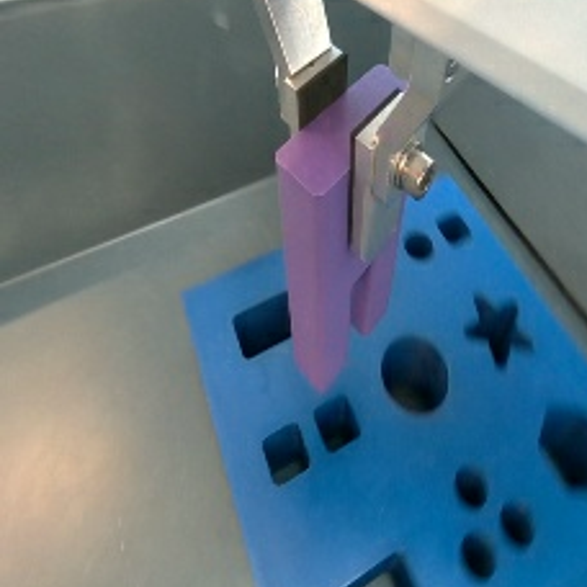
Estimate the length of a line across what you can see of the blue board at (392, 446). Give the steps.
Real span ≈ 22.7 cm
Edges: (238, 514), (585, 363)
Span in the image = √((585 - 238)² + (514 - 363)²) = 378 px
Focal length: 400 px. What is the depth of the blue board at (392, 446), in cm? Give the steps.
Depth = focal length × real span / span in the image = 400 × 22.7 / 378 = 24.0 cm
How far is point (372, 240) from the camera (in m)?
0.141
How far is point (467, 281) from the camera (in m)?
0.289
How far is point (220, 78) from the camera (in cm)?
34.9
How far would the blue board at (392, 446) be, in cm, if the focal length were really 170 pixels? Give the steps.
Depth = focal length × real span / span in the image = 170 × 22.7 / 378 = 10.2 cm
